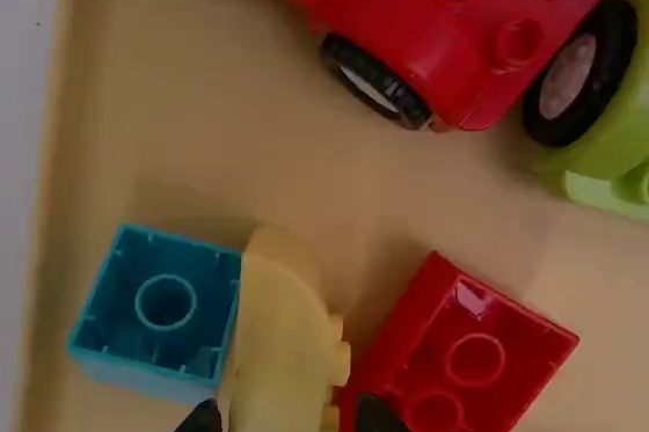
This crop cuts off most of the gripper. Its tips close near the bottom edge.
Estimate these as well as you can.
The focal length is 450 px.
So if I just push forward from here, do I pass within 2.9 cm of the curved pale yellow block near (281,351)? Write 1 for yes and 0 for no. 1
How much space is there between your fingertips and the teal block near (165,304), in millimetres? 40 mm away.
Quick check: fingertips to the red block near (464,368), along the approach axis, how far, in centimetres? I'd say 1.3 cm.
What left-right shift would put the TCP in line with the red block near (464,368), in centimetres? About 4.1 cm to the right, I think.
